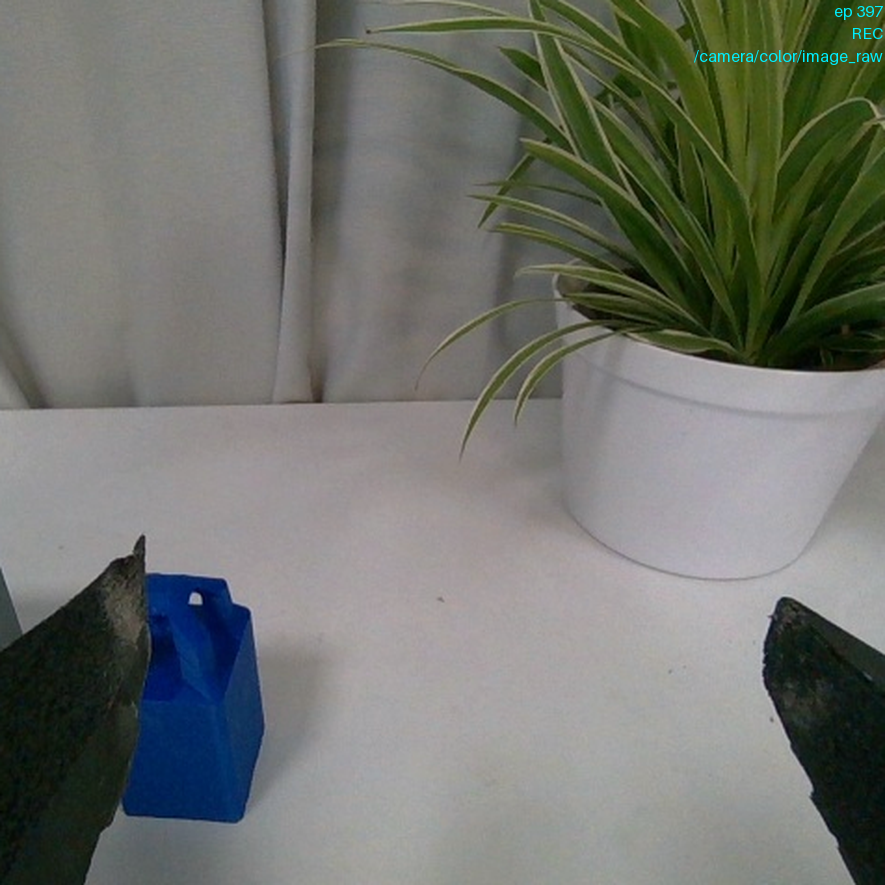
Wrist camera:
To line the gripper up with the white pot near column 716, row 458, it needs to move 5.9 inches to the right.
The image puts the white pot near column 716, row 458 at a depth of 13.8 inches.
